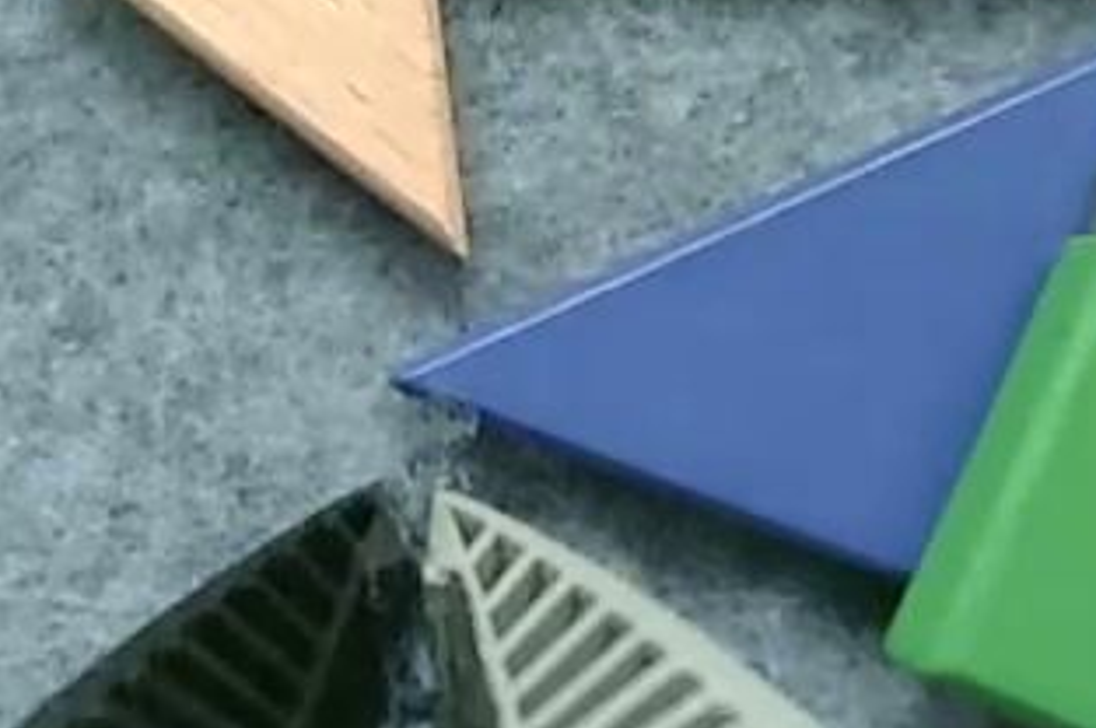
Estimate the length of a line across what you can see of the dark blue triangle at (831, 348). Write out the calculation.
Actual size ≈ 3.0 cm
Endpoints: (765, 204), (923, 547)
Size in the image = √((923 − 765)² + (547 − 204)²) = 378 px
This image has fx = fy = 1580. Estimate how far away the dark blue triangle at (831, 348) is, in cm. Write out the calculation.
Distance from the camera = focal length × actual size ÷ size in the image = 1580 × 3.0 ÷ 378 = 12.5 cm
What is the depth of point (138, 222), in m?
0.141
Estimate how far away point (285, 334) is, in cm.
13.9
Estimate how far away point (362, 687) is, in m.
0.116
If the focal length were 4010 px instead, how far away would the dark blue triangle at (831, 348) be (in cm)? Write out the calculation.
Distance from the camera = focal length × actual size ÷ size in the image = 4010 × 3.0 ÷ 378 = 31.8 cm
